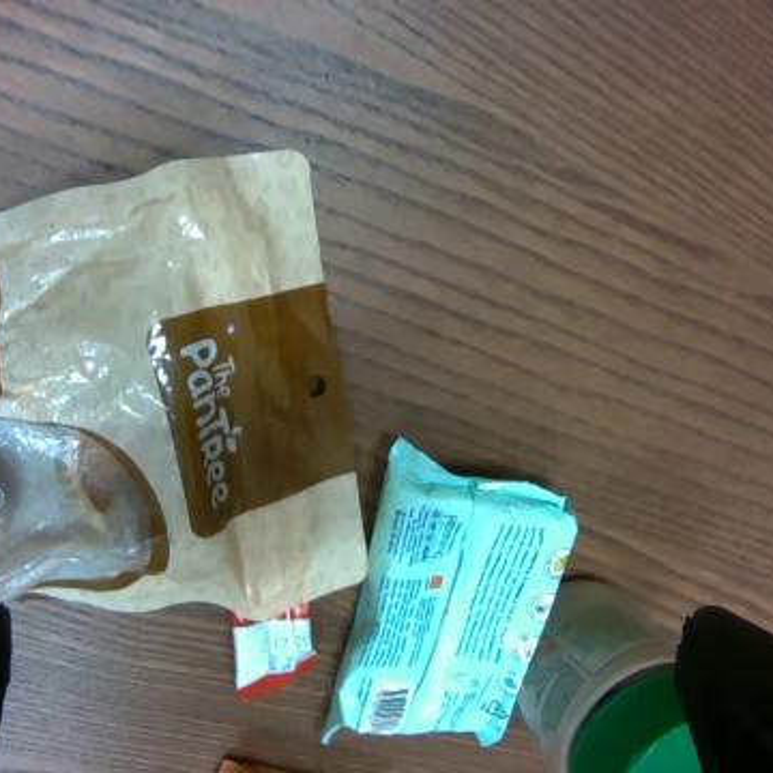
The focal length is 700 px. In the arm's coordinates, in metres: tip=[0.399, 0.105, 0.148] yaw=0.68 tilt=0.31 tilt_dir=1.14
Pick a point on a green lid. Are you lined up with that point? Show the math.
Green lid: at (634, 739)
Going straight down, the gripper lands at: (235, 377)
Error right in the picture ≈ 0.114 m
Error up in the picture ≈ -0.112 m
Picture right, in the arm's axes = (cos(yaw), sin(yaw)) = (cos(0.68), sin(0.68)) = (0.778, 0.629)
Picture up, in the arm's axes = (-sin(yaw), cos(yaw)) = (-0.629, 0.778)
Move = error right * picture right + error up * picture up = 0.114 * (0.778, 0.629) + (-0.112) * (-0.629, 0.778) = (0.159, -0.015) m
Goal = tip + move = (0.399, 0.105) + (0.159, -0.015) = (0.558, 0.090) m
Length of the move = sqrt(0.159^2 + (-0.015)^2) = 0.160 m
Lined up (within 0.02 m)? 0.160 >= 0.02, so no
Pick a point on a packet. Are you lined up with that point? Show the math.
Packet: at (471, 533)
Going straight down, the gripper lands at: (235, 377)
Error right in the picture ≈ 0.079 m
Error up in the picture ≈ -0.061 m
Picture right, in the arm's axes = (cos(yaw), sin(yaw)) = (cos(0.68), sin(0.68)) = (0.778, 0.629)
Picture up, in the arm's axes = (-sin(yaw), cos(yaw)) = (-0.629, 0.778)
Move = error right * picture right + error up * picture up = 0.079 * (0.778, 0.629) + (-0.061) * (-0.629, 0.778) = (0.100, 0.002) m
Goal = tip + move = (0.399, 0.105) + (0.100, 0.002) = (0.499, 0.107) m
Length of the move = sqrt(0.100^2 + 0.002^2) = 0.100 m
Lined up (within 0.02 m)? 0.100 >= 0.02, so no
